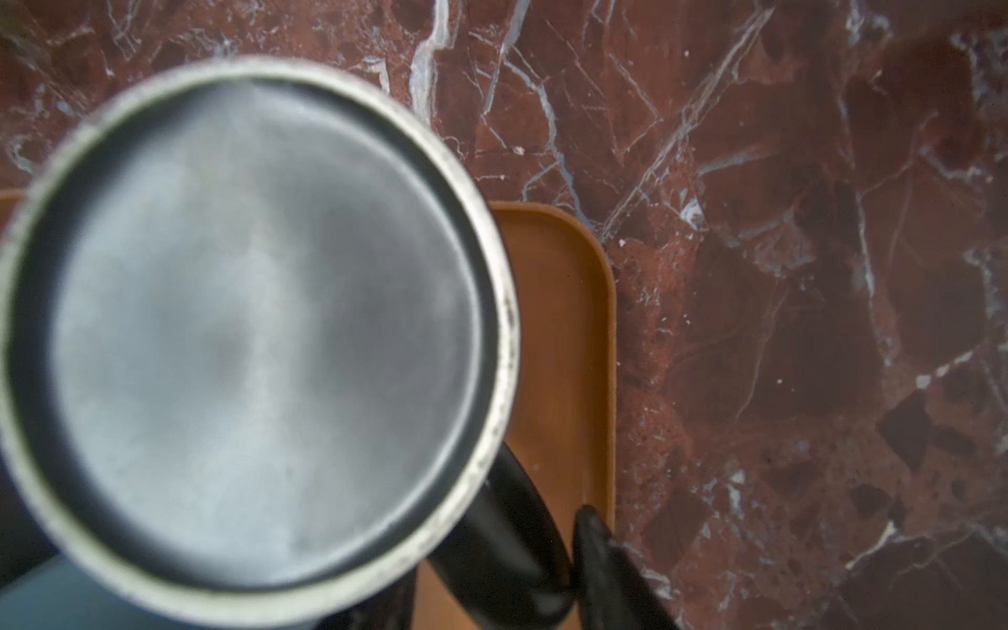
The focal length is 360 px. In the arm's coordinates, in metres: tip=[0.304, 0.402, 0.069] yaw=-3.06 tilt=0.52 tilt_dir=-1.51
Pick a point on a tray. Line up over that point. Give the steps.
Tray: pixel (562, 436)
Where the gripper would land: (486, 520)
Gap right in the image ≈ 0.033 m
Gap up in the image ≈ 0.006 m
Image right, in the arm's axes = (cos(yaw), sin(yaw)) = (cos(-3.06), sin(-3.06)) = (-0.997, -0.082)
Image up, in the arm's axes = (-sin(yaw), cos(yaw)) = (0.082, -0.997)
Move = gap right · image right + gap up · image up = 0.033 · (-0.997, -0.082) + 0.006 · (0.082, -0.997) = (-0.032, -0.009) m
Target = tip + move = (0.304, 0.402) + (-0.032, -0.009) = (0.272, 0.393) m
Distance to move = √((-0.032)² + (-0.009)²) = 0.033 m
Already lined up (within 0.02 m)? 0.033 ≥ 0.02, so no
